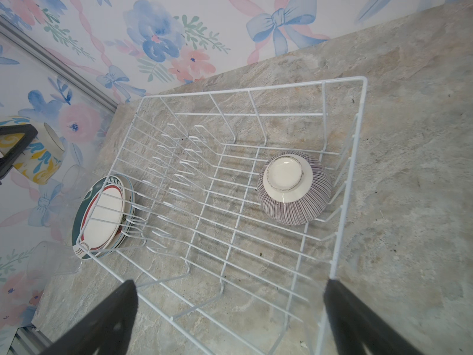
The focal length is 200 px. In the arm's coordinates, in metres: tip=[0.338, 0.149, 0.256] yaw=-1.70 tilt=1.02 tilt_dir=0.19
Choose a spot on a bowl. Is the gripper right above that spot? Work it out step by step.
Bowl: at (293, 188)
Going straight down, the gripper lands at: (304, 286)
Error right in the image ≈ 0.016 m, ignoring height (the point only appears left of the landing spot because of the viewpoint)
Error up in the image ≈ 0.109 m
Image right, in the arm's axes = (cos(yaw), sin(yaw)) = (cos(-1.70), sin(-1.70)) = (-0.129, -0.992)
Image up, in the arm's axes = (-sin(yaw), cos(yaw)) = (0.992, -0.129)
Move = error right · image right + error up · image up = 0.016 · (-0.129, -0.992) + 0.109 · (0.992, -0.129) = (0.106, -0.030) m
New position = tip + move = (0.338, 0.149) + (0.106, -0.030) = (0.444, 0.119) m
Distance to move = √(0.106² + (-0.030)²) = 0.110 m
Lined up (within 0.02 m)? 0.110 ≥ 0.02, so no
